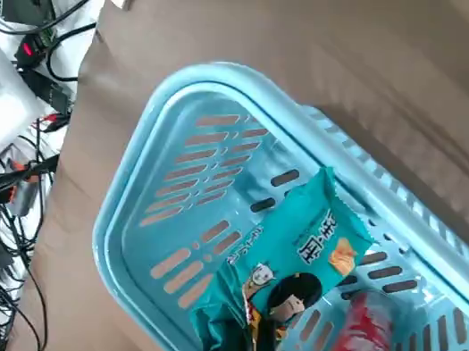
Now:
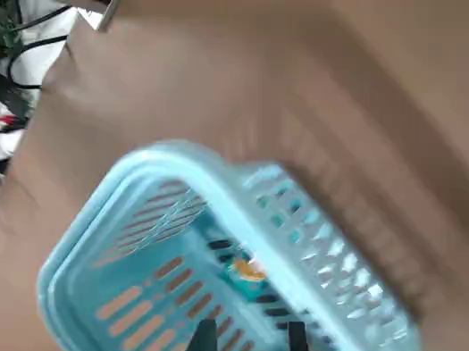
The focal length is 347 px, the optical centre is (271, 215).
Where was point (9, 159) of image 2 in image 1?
[57, 156]
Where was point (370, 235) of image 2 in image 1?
[419, 167]
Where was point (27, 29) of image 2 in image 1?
[59, 24]
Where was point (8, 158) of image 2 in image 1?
[56, 155]
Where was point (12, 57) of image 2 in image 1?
[49, 52]
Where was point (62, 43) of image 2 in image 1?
[93, 30]
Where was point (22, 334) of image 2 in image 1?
[87, 326]
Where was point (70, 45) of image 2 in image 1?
[99, 30]
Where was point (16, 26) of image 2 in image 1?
[50, 22]
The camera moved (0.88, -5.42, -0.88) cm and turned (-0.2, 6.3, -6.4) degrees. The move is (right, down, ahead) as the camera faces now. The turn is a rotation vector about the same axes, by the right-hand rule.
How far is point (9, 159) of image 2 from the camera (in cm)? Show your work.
Match in image 1: (57, 156)
Lens distortion: small
With the camera's turn undone = (57, 156) rotated by (0.2, -6.3, 6.4) degrees = (9, 122)
Shift in y = 122 − 159 = -37 px
Pixels from centre = 122 − 215 = -93 px
Depth = (focal length × move down − pixels from centre × move ahead) / shift = (347 × (-5.42) − (-93) × (-0.88)) / (-37) = (-1880.74 − 81.84) / (-37) = -1962.58 / (-37) = 53.0 cm
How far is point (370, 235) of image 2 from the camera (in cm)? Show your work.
Match in image 1: (419, 167)
Lens distortion: small
With the camera's turn undone = (419, 167) rotated by (0.2, -6.3, 6.4) degrees = (380, 182)
Shift in y = 182 − 235 = -53 px
Pixels from centre = 182 − 215 = -33 px
Depth = (focal length × move down − pixels from centre × move ahead) / shift = (347 × (-5.42) − (-33) × (-0.88)) / (-53) = (-1880.74 − 29.04) / (-53) = -1909.78 / (-53) = 36.0 cm
